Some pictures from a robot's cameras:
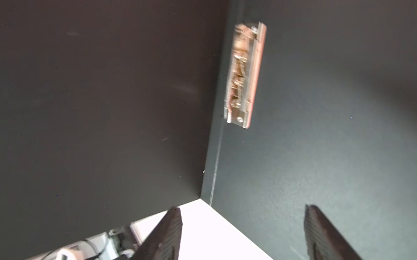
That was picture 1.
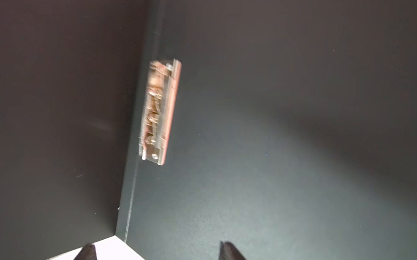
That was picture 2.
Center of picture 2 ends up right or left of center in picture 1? Right.
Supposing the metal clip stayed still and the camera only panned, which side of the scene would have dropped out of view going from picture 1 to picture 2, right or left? Left.
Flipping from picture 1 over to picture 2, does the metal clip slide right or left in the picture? Left.
